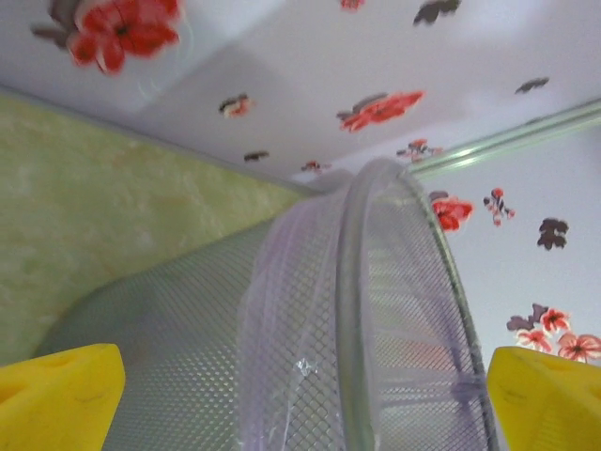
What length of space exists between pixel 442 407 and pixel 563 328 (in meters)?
0.474

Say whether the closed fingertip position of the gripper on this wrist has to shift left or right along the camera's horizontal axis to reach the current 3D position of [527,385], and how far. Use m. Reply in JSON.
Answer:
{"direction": "right", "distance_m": 0.046}

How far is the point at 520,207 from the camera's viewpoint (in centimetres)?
67.9

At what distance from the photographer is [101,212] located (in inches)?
14.07

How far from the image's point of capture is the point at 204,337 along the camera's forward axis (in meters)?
0.179

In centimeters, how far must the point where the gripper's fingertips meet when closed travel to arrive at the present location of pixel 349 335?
3.3

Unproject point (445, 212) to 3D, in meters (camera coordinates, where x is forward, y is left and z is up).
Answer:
(0.743, -0.293, 0.025)

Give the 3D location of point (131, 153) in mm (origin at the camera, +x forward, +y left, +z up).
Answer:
(406, 186, 79)

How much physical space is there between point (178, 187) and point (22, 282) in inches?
7.94

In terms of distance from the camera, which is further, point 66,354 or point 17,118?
point 17,118

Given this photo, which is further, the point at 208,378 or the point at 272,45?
the point at 272,45

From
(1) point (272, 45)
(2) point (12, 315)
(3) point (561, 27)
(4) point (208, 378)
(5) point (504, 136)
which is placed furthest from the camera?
(5) point (504, 136)

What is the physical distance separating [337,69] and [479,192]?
0.450m

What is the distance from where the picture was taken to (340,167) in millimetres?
703

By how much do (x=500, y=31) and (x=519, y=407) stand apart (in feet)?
1.416

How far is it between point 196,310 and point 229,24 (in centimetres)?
24.4

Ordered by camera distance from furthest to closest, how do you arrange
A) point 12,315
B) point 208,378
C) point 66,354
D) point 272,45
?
point 272,45
point 12,315
point 208,378
point 66,354

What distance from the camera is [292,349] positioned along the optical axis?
0.139m

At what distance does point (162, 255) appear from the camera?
406mm

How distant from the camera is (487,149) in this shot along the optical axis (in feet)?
2.295

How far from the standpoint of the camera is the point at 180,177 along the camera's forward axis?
1.509ft

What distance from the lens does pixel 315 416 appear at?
124 mm

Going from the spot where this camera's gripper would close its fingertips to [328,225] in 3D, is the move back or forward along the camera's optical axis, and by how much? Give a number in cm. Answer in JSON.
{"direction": "forward", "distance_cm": 6.7}

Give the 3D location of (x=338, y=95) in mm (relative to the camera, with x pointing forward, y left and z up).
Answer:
(452, -47, 159)

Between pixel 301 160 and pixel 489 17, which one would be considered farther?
pixel 301 160

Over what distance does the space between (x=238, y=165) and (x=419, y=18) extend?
32.4cm

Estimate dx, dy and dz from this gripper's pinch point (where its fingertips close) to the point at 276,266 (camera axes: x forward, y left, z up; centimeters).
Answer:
(7.5, 1.2, 1.1)
